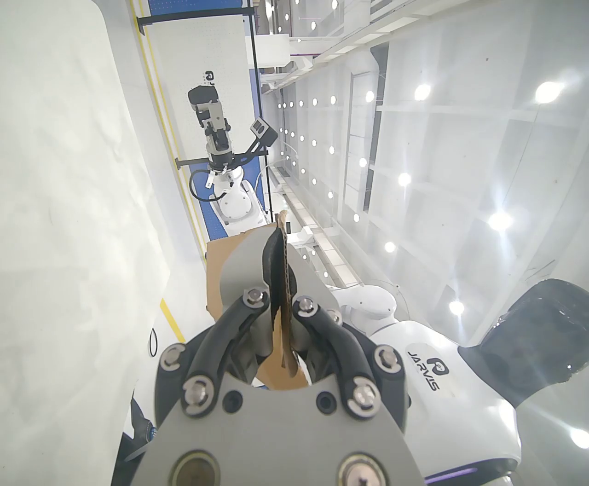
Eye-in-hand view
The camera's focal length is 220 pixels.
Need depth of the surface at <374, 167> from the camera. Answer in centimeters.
around 513.9cm
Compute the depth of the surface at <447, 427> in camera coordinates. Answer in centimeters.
around 29.9cm
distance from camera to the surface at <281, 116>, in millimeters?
around 7649mm
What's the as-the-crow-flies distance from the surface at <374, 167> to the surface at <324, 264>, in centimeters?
around 302.2cm
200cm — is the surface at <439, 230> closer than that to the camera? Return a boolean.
false
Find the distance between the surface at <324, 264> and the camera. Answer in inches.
around 264.9in
